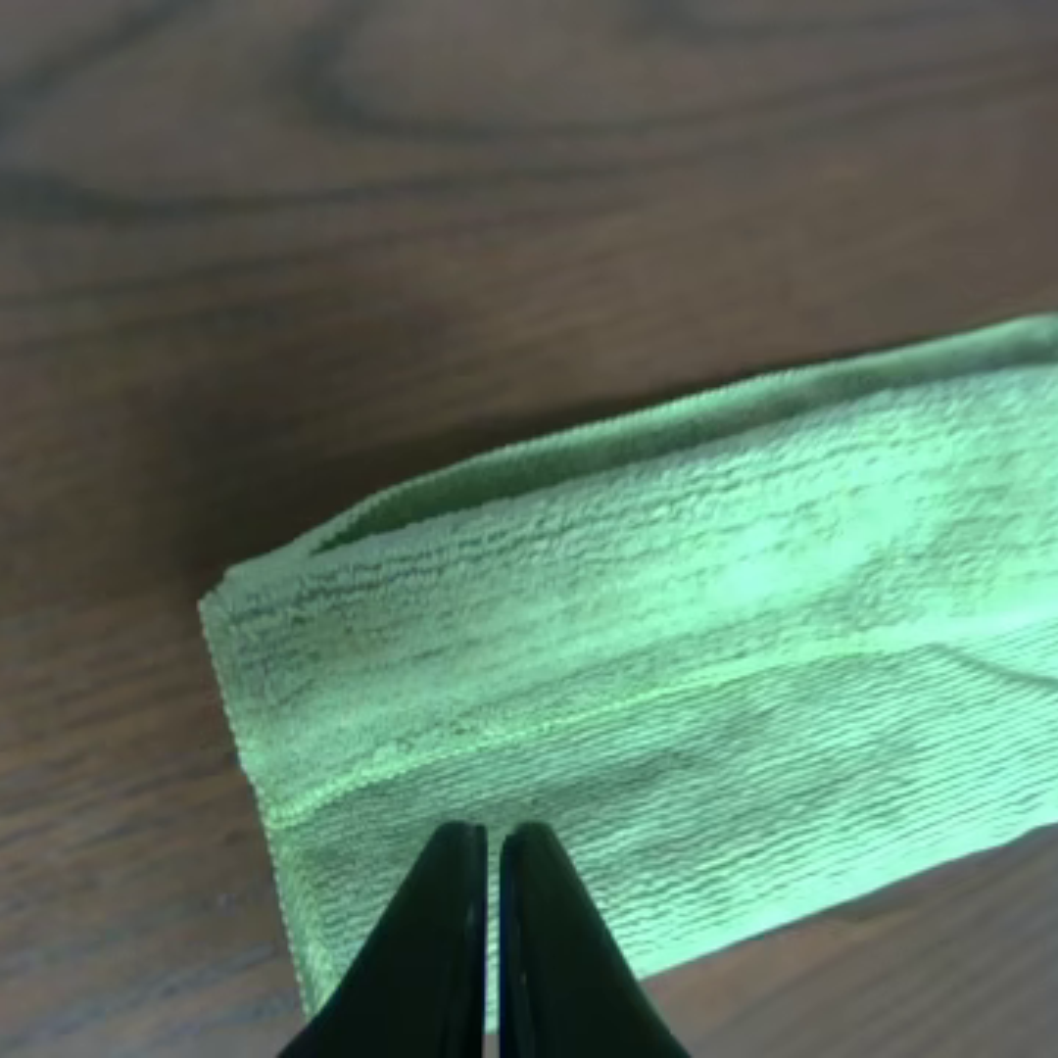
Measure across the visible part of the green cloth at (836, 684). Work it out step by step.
Actual span ~ 12.0 cm
Endpoints: (751, 383), (892, 880)
Span in the image = sqrt((892 - 751)**2 + (880 - 383)**2) = 517 px
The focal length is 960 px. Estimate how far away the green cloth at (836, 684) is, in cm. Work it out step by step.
Distance from the camera = focal length * actual span / span in the image = 960 * 12.0 / 517 = 22.3 cm
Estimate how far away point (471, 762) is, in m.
0.197
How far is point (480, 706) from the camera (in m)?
0.195
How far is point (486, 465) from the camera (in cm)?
22.0
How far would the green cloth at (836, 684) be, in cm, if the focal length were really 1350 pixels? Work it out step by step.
Distance from the camera = focal length * actual span / span in the image = 1350 * 12.0 / 517 = 31.3 cm
